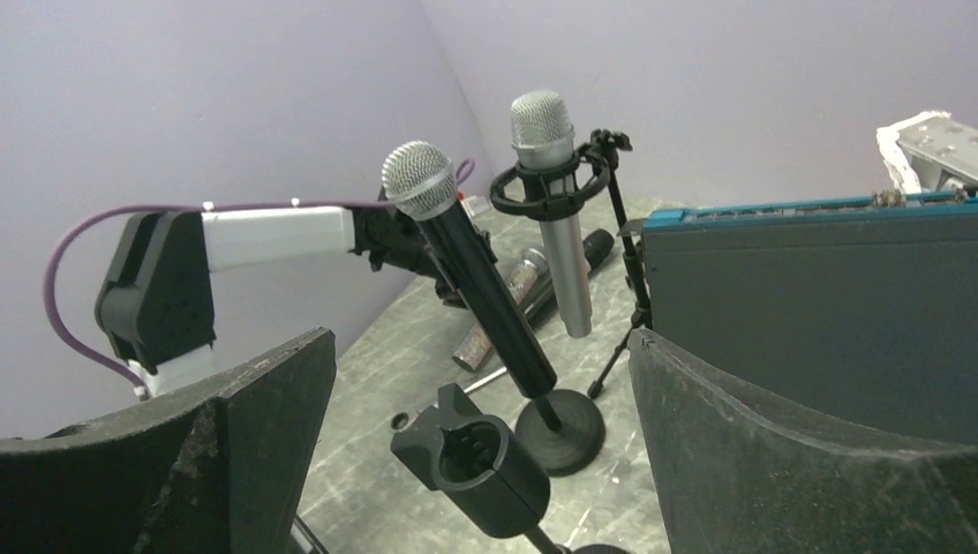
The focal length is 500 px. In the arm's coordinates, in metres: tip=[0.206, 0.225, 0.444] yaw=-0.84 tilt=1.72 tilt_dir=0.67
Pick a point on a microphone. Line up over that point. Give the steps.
Microphone: pixel (538, 112)
Spot straight below the gripper: below the picture
Error right in the picture ≈ 0.017 m
Error up in the picture ≈ 0.252 m
Picture right, in the arm's axes = (cos(yaw), sin(yaw)) = (cos(-0.84), sin(-0.84)) = (0.667, -0.745)
Picture up, in the arm's axes = (-sin(yaw), cos(yaw)) = (0.745, 0.667)
Move = error right * picture right + error up * picture up = 0.017 * (0.667, -0.745) + 0.252 * (0.745, 0.667) = (0.199, 0.155) m
Goal = tip + move = (0.206, 0.225) + (0.199, 0.155) = (0.405, 0.380) m
Distance to move = sqrt(0.199^2 + 0.155^2) = 0.252 m
Lined up to begin with (within 0.02 m)? 0.252 >= 0.02, so no
